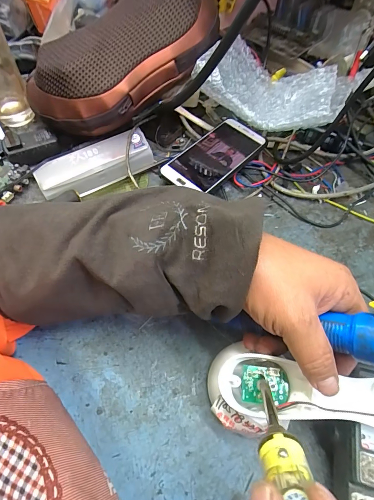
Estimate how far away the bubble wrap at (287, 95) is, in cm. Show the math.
Endpoints: (212, 73), (339, 111)
Actual span: about 17.1 cm
Span in pixels = sqrt((339 - 212)^2 + (111 - 73)^2) = 133 px
Focal length: about 310 px
Distance from the camera = focal length * actual span / span in pixels = 310 * 17.1 / 133 = 39.9 cm
